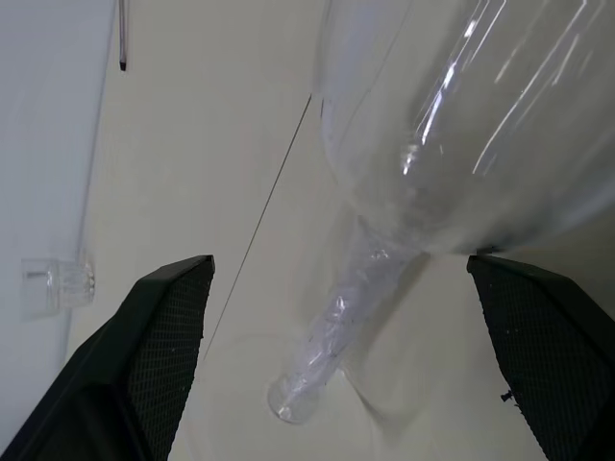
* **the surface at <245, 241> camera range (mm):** 226
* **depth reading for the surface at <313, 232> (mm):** 177
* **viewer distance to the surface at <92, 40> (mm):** 425
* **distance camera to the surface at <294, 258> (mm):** 190
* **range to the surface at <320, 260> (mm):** 173
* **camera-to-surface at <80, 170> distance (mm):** 515
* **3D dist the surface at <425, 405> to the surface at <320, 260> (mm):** 72
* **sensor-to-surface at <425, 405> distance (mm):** 129
